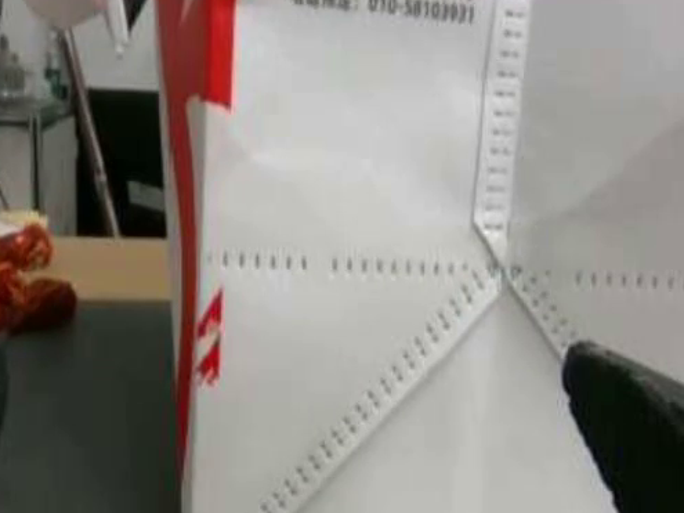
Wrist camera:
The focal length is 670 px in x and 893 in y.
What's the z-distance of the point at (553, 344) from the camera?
23.2 cm.
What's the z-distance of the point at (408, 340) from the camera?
22.1 cm.
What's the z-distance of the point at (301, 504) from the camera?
22.0 cm.
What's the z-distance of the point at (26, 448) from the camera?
30.9 cm.
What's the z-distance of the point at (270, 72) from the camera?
20.1 cm.
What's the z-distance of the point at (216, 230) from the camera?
20.2 cm.
